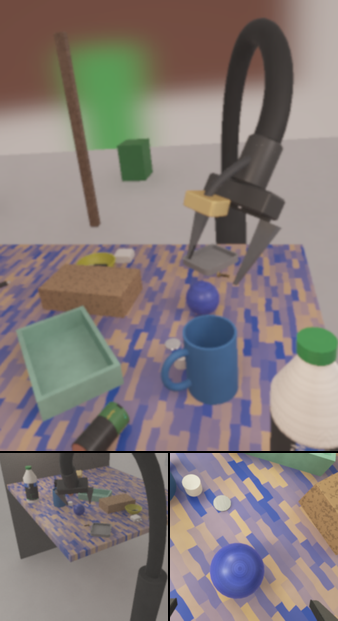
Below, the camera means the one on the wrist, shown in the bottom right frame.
- What distance is there between the cap seen at (x=192, y=485) and the coin seen at (x=222, y=503) (cm)? No need to be exact.
- 4cm
- Who's farther from the camera here, the coin seen at (x=222, y=503) or the ball seen at (x=237, y=570)?
- the coin
- Check whether the cap seen at (x=192, y=485) lies at a greater depth than the point at (x=305, y=519). Return a boolean.
- false
- Please determine how far apart the point at (x=171, y=529) and the ball seen at (x=237, y=570) are. Answer in cm. No need to be exact.
- 11cm
- Estimate depth: the point at (x=215, y=539). Answer in cm. No need to be exact.
- 18cm
- Find the distance between the point at (x=280, y=525) and the camera. Answer in cm. No need to be exact.
- 20cm
- What's the depth to the point at (x=171, y=529) (cm)? No need to be exact.
- 17cm
- Could you check which is nearer to the camera, the point at (x=316, y=521) or the point at (x=242, y=564)?
- the point at (x=242, y=564)
